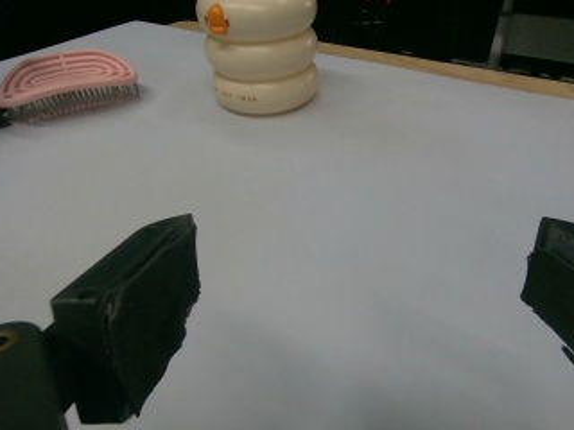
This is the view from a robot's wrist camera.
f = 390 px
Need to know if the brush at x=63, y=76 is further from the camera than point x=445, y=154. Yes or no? Yes.
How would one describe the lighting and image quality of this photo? Rather dim, with slightly soft, grainy detail
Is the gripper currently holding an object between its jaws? No, the space between the jaws is empty.
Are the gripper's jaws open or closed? Wide open
